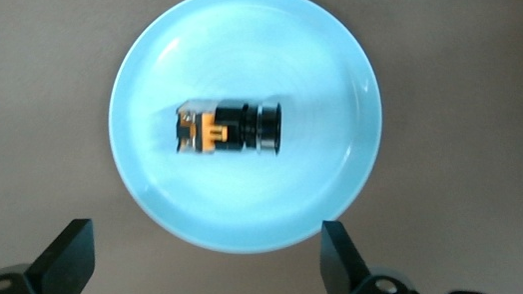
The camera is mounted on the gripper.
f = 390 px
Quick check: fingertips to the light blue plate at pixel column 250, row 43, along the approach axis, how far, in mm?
109
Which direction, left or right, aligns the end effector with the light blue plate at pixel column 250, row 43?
right
